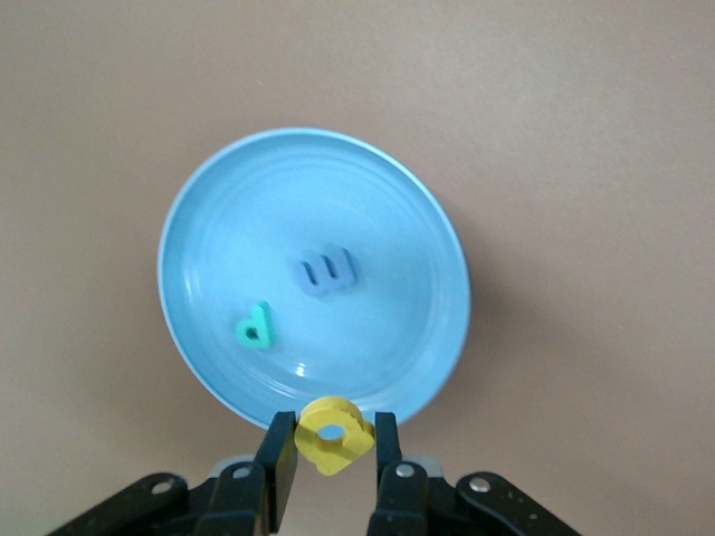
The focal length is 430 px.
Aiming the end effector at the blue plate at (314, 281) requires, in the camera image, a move up.
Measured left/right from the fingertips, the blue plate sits 2.0 cm to the left.
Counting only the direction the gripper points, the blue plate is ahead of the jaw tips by 12.2 cm.
